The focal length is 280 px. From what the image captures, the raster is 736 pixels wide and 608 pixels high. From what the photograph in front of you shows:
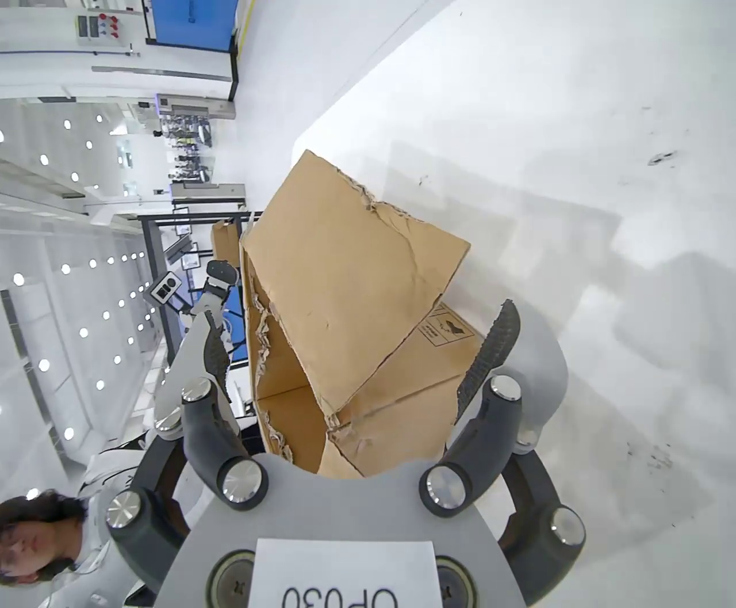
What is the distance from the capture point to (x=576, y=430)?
0.589 ft

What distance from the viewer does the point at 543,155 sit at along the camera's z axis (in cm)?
16.9

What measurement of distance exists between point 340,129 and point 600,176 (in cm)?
35.1

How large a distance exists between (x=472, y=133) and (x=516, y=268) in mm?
113

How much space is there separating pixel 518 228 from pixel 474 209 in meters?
0.044

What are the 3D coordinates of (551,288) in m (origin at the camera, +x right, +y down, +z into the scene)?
(0.139, -0.006, 0.182)

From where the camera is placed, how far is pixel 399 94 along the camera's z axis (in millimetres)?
276

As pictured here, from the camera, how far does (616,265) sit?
0.145 m

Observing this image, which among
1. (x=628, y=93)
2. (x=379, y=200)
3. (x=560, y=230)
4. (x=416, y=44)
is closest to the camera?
(x=628, y=93)

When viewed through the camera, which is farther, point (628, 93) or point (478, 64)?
point (478, 64)

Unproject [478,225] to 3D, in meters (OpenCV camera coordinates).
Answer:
(0.107, -0.061, 0.226)

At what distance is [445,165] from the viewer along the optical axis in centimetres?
24.3

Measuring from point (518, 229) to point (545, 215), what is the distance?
21mm

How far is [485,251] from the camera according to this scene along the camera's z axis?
0.737 ft

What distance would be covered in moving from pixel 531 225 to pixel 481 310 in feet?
0.271

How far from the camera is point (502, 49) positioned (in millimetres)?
175

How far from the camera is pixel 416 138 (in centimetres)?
26.9

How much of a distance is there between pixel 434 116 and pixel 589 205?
6.19 inches

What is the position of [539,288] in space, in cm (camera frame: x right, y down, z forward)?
(13.5, -0.7, 18.9)

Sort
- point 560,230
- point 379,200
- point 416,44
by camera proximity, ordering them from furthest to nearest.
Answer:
point 379,200, point 416,44, point 560,230

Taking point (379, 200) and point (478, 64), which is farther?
point (379, 200)

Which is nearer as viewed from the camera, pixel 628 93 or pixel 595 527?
pixel 628 93

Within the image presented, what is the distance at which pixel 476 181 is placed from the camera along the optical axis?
0.218m
